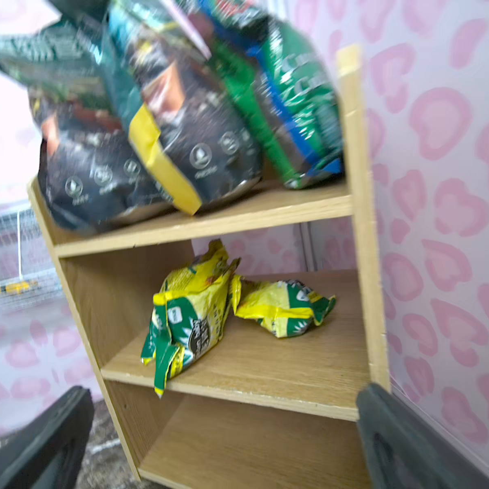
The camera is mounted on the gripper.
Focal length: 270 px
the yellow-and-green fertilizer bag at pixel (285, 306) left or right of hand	Right.
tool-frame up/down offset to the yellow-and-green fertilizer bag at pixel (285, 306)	Down by 0.101 metres.
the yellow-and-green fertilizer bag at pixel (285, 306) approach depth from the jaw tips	0.178 metres.
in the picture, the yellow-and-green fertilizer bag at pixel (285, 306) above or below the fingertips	Above.
